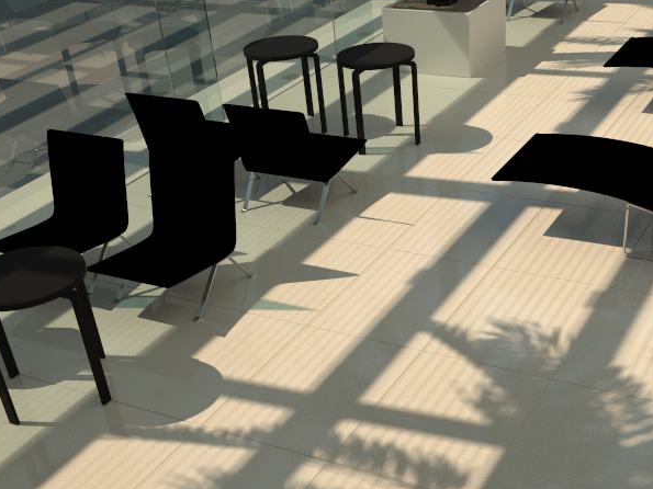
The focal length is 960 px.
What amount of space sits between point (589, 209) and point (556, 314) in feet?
5.11

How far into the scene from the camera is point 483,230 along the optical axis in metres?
7.10

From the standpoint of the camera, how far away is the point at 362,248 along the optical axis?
7.04 metres

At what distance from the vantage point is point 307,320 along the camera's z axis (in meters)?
6.19

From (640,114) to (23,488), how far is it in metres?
6.45

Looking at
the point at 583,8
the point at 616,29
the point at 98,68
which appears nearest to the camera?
the point at 98,68

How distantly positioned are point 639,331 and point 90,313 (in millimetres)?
3320

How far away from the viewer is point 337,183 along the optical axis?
8141 millimetres

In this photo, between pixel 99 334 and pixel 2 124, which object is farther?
pixel 2 124

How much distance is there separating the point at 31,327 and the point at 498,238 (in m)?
3.29

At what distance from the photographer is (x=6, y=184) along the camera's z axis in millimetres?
7408

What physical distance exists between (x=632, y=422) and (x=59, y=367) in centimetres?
344

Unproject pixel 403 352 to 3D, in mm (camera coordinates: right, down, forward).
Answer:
(463, 650, 5742)

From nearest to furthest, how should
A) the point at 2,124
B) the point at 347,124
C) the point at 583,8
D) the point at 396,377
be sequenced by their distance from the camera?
the point at 396,377 < the point at 2,124 < the point at 347,124 < the point at 583,8

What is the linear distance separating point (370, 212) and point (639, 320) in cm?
249

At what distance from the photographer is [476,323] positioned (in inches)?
234

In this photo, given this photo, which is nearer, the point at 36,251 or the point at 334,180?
the point at 36,251

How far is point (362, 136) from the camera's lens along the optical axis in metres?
8.58

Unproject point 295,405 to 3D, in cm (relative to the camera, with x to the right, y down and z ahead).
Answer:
(-18, 91, 537)

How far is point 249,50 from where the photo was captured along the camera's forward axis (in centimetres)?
902

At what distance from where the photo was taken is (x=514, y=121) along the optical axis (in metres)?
9.06

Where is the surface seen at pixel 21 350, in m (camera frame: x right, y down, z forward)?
(-1.94, 0.68, 6.22)

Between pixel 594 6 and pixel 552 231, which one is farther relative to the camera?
pixel 594 6
